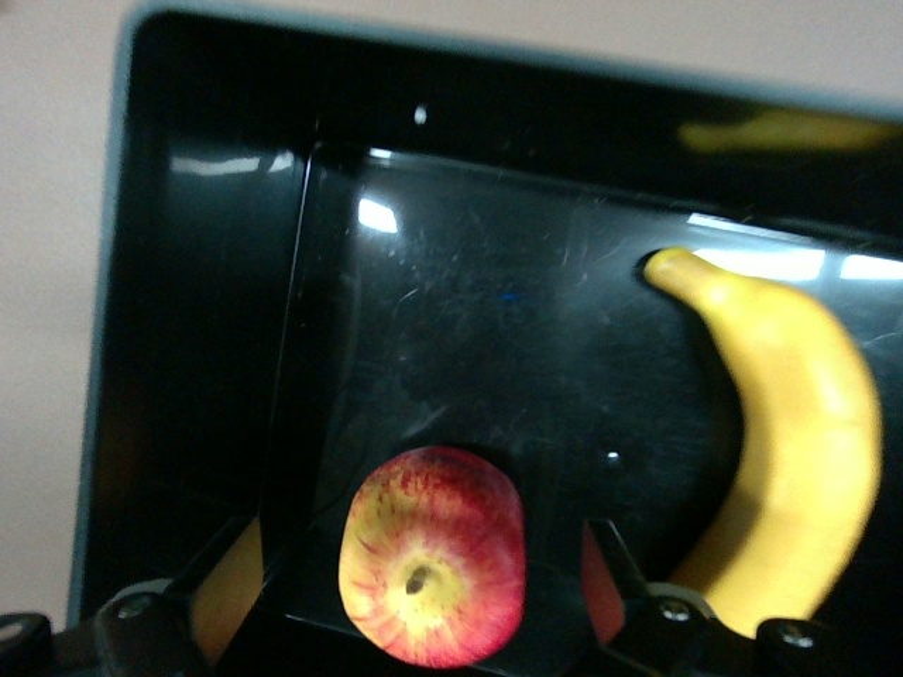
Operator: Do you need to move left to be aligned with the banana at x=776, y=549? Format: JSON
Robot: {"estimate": false}
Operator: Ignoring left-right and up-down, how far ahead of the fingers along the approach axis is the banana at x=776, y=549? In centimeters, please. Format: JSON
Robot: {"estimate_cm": 1.6}
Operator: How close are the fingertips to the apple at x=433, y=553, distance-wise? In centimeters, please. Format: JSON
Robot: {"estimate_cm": 1.1}
